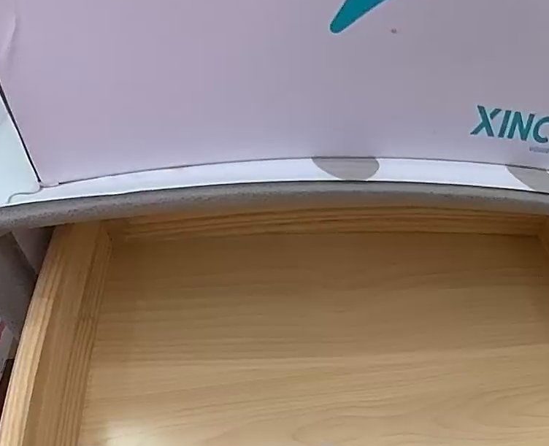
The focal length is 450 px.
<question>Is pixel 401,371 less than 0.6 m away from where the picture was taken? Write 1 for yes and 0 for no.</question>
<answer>1</answer>
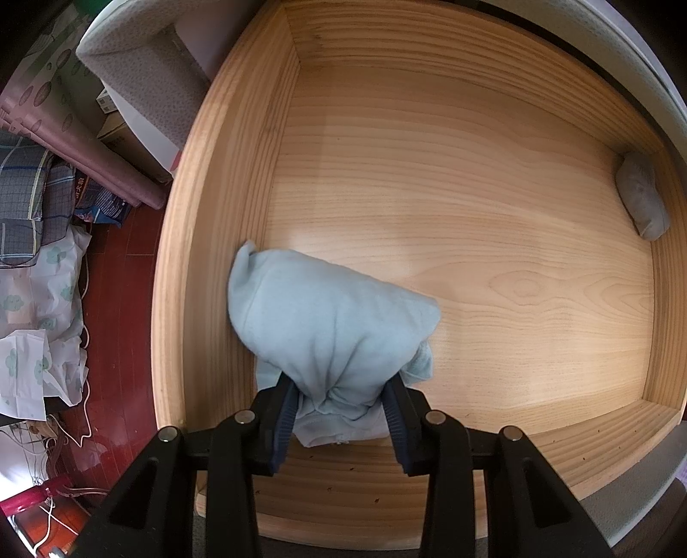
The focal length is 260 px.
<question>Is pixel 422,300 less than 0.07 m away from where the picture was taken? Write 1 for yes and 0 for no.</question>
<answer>0</answer>
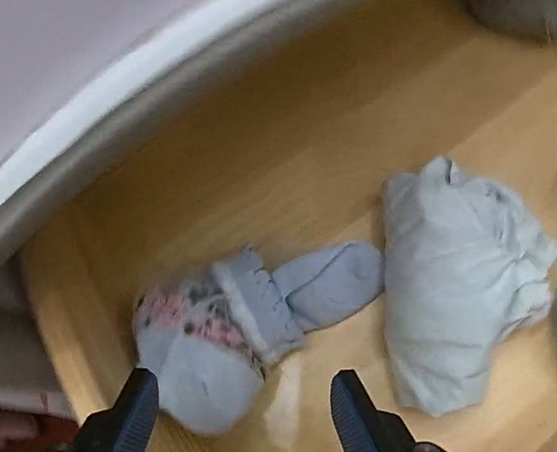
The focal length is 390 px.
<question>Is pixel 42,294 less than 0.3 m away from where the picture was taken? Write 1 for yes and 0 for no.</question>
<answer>1</answer>
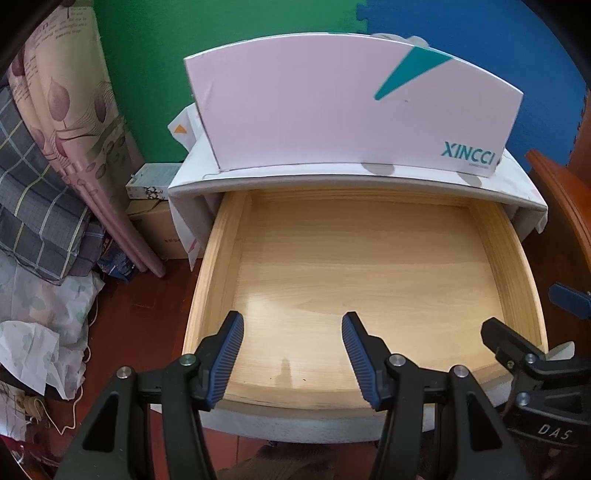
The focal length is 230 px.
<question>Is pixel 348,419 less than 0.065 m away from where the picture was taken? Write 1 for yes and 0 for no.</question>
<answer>0</answer>
